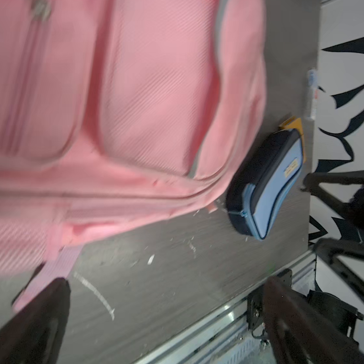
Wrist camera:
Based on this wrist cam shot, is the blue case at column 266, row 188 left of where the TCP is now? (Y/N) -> N
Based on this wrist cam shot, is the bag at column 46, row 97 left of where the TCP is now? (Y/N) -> Y
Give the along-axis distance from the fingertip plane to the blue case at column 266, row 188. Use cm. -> 26.0 centimeters
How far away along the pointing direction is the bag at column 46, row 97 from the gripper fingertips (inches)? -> 3.1 inches
